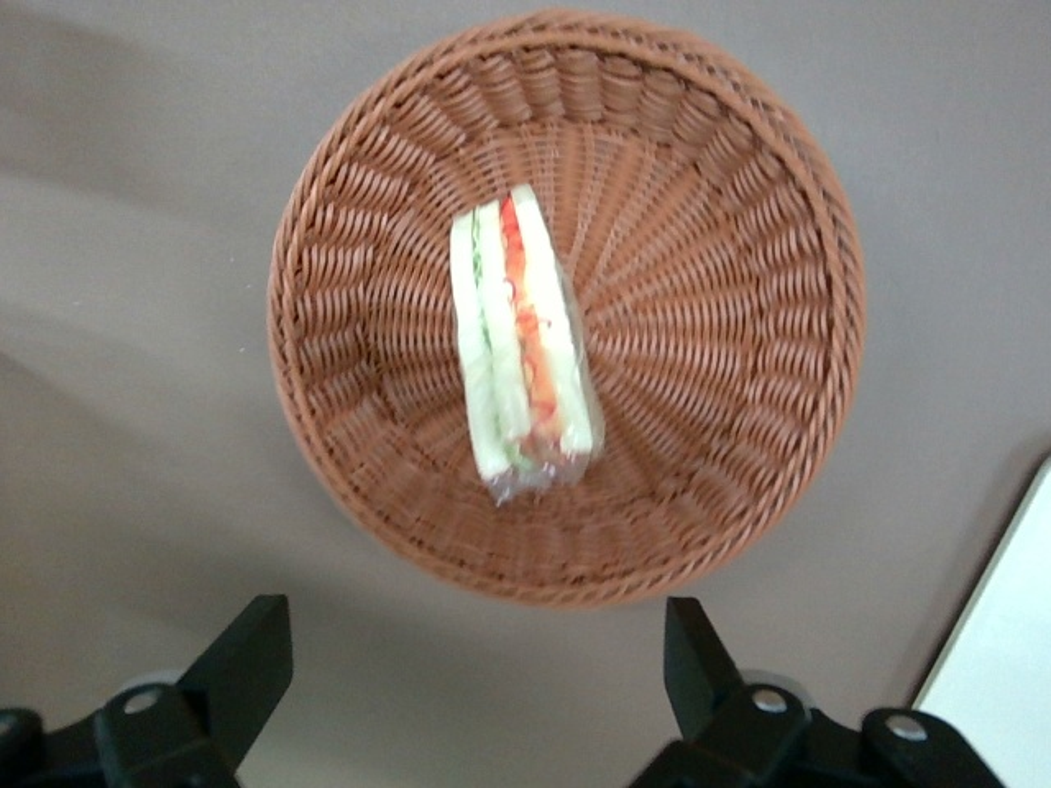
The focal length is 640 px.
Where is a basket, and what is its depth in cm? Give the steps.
Pixel: (695, 204)
Edge pixels: (270, 309), (862, 309)
Apparent span = 862 - 270 = 592 px
Real span ≈ 28.9 cm
Distance = focal length × real span / apparent span = 640 × 28.9 / 592 = 31.2 cm
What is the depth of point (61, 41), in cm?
34.6
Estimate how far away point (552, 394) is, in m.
0.259
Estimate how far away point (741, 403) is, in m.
0.355
